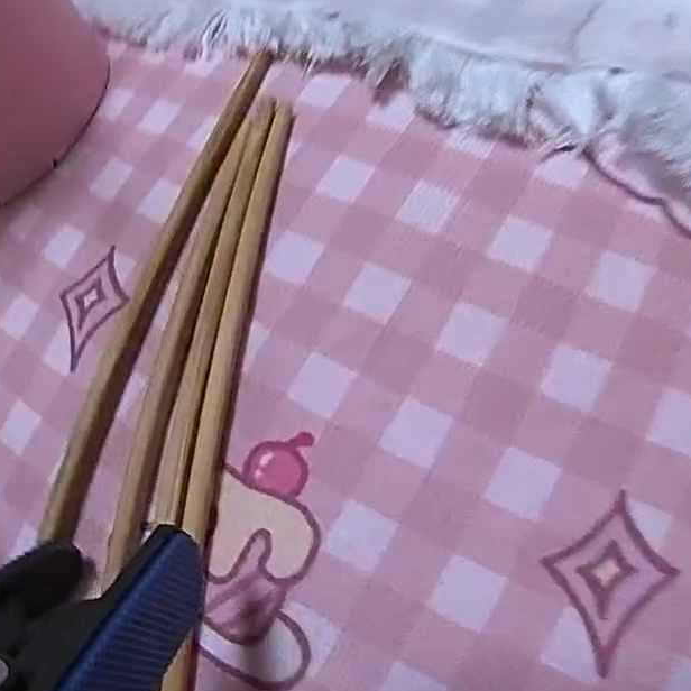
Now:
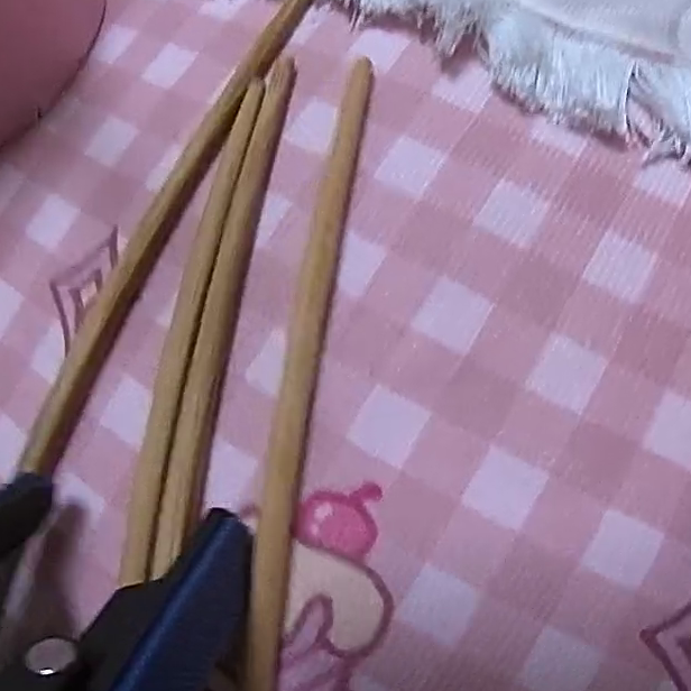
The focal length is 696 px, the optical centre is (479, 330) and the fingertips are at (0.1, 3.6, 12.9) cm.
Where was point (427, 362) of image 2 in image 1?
[352, 332]
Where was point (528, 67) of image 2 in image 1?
[440, 89]
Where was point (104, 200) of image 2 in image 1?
[106, 225]
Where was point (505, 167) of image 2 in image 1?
[423, 172]
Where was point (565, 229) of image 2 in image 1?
[472, 217]
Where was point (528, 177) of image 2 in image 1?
[442, 178]
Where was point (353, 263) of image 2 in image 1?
[297, 259]
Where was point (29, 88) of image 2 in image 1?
[46, 141]
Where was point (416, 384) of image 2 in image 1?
[344, 350]
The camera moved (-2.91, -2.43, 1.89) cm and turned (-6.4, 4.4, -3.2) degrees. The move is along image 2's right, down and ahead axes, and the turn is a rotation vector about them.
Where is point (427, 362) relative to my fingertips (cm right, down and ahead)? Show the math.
Same point in image 1: (352, 332)
Lens distortion: small
Without the rotation = (352, 332) rotated by (6.4, -4.4, 3.2) degrees = (297, 245)
Parallax in x = 297 - 427 = -130 px
Pixels from centre = 297 - 479 = -182 px
Depth = (focal length * move right - pixels from centre * move ahead) / parallax = (696 * (-2.91) - (-182) * 1.89) / (-130) = (-2025.36 - (-343.98)) / (-130) = -1681.38 / (-130) = 12.9 cm
Right of the camera = (x - centre x) * depth / focal length = (427 - 479) * 12.9 / 696 = -1.0 cm
Down from the camera = (y - centre y) * depth / focal length = (362 - 330) * 12.9 / 696 = 0.6 cm
From the fingertips = (right, down, depth) - fingertips = (-1.0, 0.6, 12.9) - (0.1, 3.6, 12.9) = (-1.1, -3.0, 0.0) cm
Would closing now pinch that exact spot? no
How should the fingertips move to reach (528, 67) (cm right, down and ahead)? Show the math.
Same point in image 1: (440, 89)
Lens distortion: large, but it has little effect on this depth
Without the rotation = (440, 89) rotated by (6.4, -4.4, 3.2) degrees = (399, -7)
Parallax in x = 399 - 528 = -129 px
Pixels from centre = 399 - 479 = -80 px
Depth = (focal length * move right - pixels from centre * move ahead) / parallax = (696 * (-2.91) - (-80) * 1.89) / (-129) = (-2025.36 - (-151.2)) / (-129) = -1874.16 / (-129) = 14.5 cm
Right of the camera ≈ 1.1 cm
Down from the camera ≈ -5.8 cm
From the fingertips = (right, down, depth) - fingertips = (1.1, -5.8, 14.5) - (0.1, 3.6, 12.9) = (1.0, -9.4, 1.6) cm
Would closing now pinch that exact spot? no
